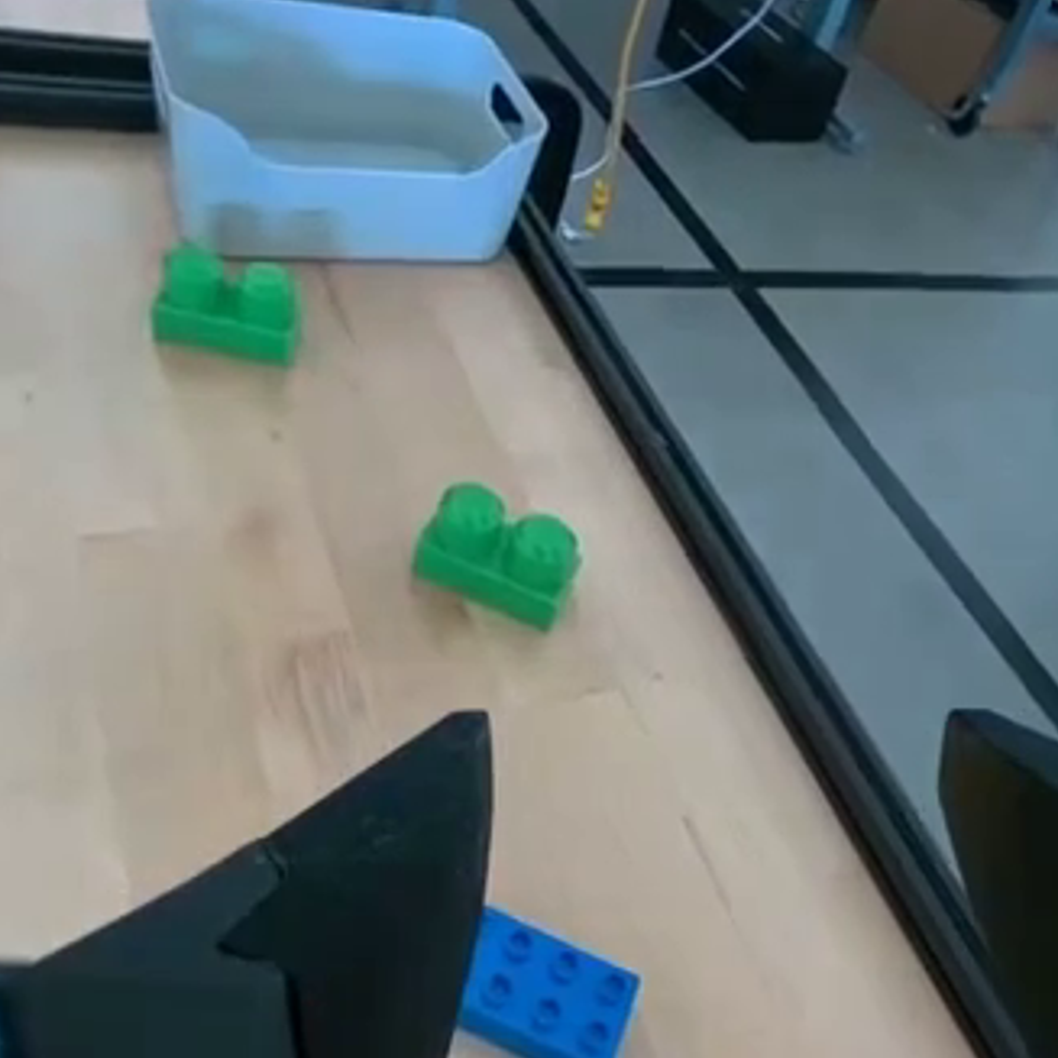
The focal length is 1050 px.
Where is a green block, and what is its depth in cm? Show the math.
Position in the image: (499, 564)
Endpoints: (429, 523), (572, 583)
Size in pixels = sqrt((572 - 429)^2 + (583 - 523)^2) = 155 px
Physical size ≈ 6.3 cm
Distance from the camera = focal length * physical size / size in pixels = 1050 * 6.3 / 155 = 42.7 cm
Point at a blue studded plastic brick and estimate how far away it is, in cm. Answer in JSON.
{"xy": [551, 998], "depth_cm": 31.2}
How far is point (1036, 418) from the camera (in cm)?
233.2
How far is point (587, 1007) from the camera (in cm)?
31.6
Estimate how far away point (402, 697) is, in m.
0.394
